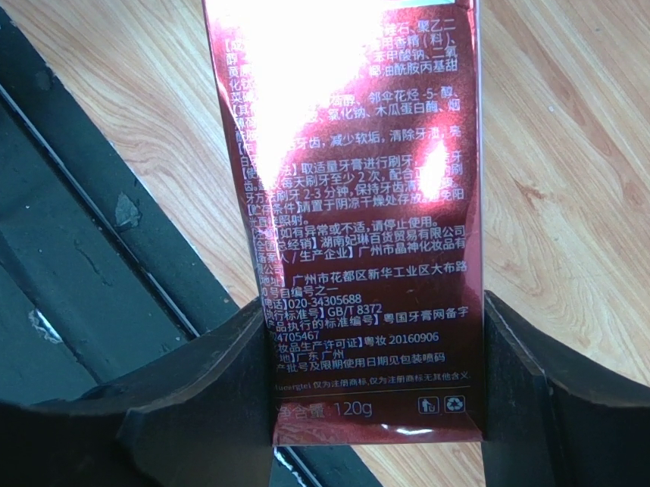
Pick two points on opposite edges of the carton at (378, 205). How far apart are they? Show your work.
Physical size ≈ 5.3 cm
Opposite edges: (241, 207), (481, 204)
Size in pixels = sqrt((481 - 241)^2 + (207 - 204)^2) = 240 px
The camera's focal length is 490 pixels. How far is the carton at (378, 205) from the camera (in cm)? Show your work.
Depth = focal length * physical size / size in pixels = 490 * 5.3 / 240 = 10.8 cm
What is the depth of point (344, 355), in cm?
11.5
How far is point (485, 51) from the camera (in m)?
0.333
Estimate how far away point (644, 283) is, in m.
0.342
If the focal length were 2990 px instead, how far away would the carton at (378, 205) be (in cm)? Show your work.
Depth = focal length * physical size / size in pixels = 2990 * 5.3 / 240 = 66.0 cm
